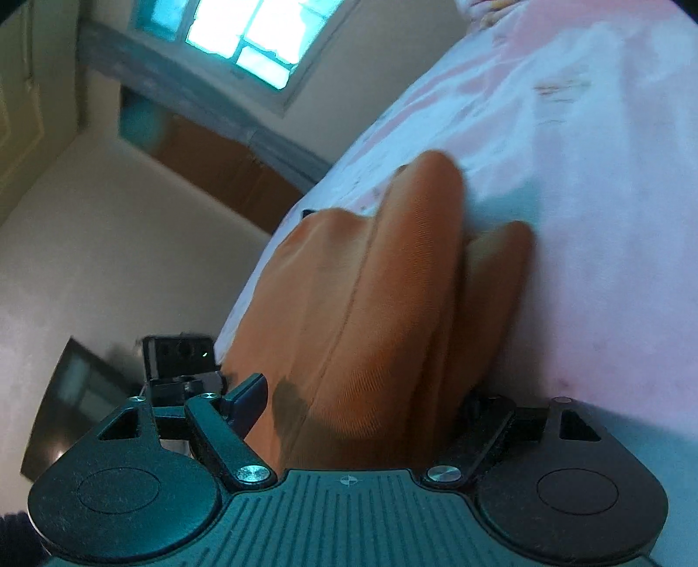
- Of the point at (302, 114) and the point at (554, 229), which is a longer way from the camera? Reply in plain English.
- My answer is the point at (302, 114).
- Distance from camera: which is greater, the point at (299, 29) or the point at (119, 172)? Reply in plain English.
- That's the point at (119, 172).
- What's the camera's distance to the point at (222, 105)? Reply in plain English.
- It's about 1.60 m away.
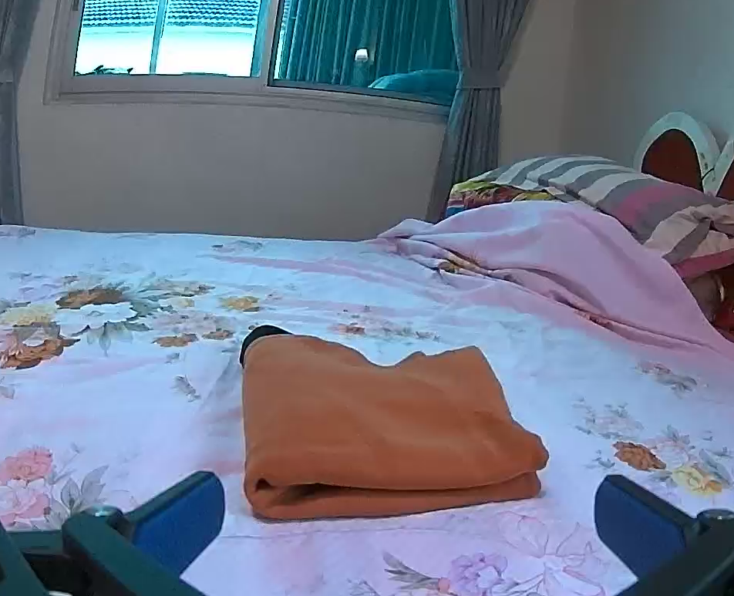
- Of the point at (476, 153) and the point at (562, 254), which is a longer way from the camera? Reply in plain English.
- My answer is the point at (476, 153).
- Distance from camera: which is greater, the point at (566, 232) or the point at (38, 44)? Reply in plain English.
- That's the point at (38, 44).
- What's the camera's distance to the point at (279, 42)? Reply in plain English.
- It's about 2.08 m away.
